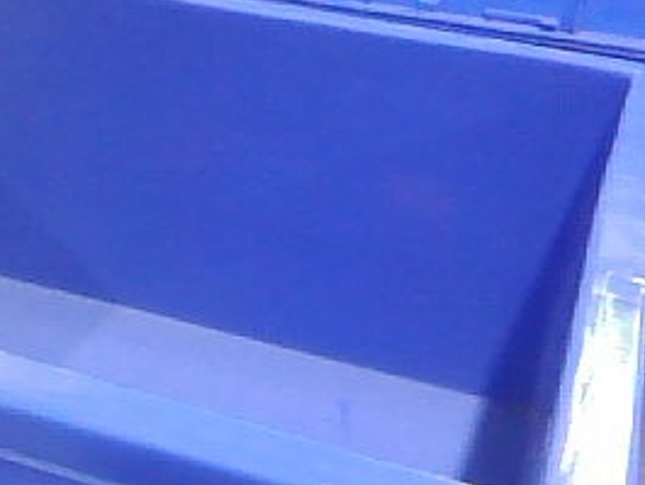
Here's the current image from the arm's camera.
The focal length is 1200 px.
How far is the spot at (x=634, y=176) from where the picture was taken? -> 39.9 centimetres
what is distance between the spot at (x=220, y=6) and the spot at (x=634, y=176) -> 22.9 centimetres
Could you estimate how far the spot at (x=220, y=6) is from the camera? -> 55.3 centimetres
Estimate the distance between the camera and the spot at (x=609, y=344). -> 29.2 centimetres
